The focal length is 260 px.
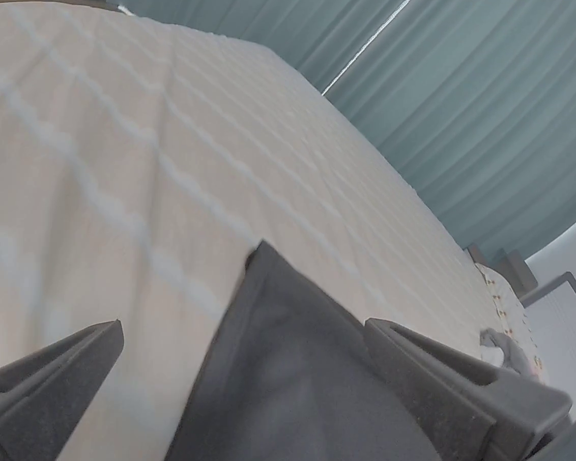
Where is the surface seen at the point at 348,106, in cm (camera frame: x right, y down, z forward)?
(33.8, -64.3, 130.6)

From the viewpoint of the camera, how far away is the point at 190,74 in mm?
337

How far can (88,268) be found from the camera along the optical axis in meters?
0.119

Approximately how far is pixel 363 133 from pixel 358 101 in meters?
0.173

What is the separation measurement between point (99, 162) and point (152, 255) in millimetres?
82

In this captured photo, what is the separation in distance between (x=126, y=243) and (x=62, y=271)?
0.143ft

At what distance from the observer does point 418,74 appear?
3.747 feet

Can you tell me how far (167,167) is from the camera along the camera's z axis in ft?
0.666

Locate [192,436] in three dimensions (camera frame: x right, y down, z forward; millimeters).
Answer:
(-43, 106, 110)

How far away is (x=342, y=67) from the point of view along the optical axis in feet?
3.983

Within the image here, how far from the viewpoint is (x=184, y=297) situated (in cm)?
15.5

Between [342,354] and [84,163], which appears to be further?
[342,354]

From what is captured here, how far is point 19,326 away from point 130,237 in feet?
0.271

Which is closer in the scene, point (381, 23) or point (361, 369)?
point (361, 369)

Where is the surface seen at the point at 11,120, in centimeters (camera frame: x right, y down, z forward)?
(-19.0, -7.2, 11.1)

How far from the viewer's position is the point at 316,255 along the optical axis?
286 millimetres

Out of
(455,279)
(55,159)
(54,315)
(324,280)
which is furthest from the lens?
(455,279)

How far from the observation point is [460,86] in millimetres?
1116

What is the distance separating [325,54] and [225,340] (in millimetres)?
1449

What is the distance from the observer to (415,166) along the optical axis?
1.385 meters

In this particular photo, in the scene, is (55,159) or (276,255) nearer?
(55,159)

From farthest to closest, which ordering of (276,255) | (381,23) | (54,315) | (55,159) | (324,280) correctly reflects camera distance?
(381,23), (324,280), (276,255), (55,159), (54,315)

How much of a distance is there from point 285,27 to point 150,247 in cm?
149.1
